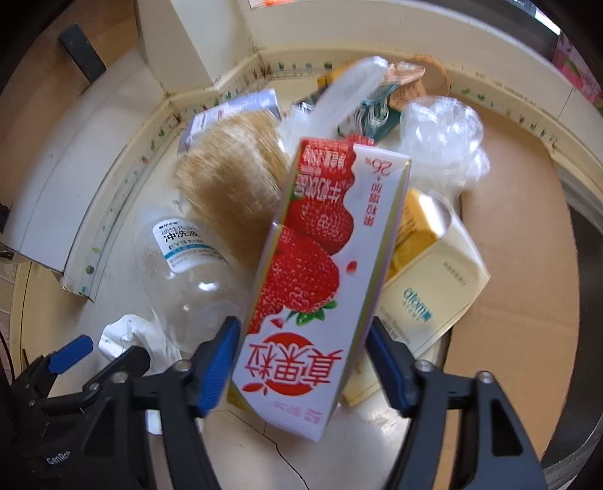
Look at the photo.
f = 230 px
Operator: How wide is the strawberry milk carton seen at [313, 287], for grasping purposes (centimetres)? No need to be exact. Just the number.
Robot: 5
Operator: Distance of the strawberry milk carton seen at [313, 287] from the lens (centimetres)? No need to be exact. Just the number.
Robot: 9
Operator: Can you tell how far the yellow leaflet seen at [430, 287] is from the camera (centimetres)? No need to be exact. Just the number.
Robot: 12
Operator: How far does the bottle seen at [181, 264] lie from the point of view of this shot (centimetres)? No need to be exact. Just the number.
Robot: 10
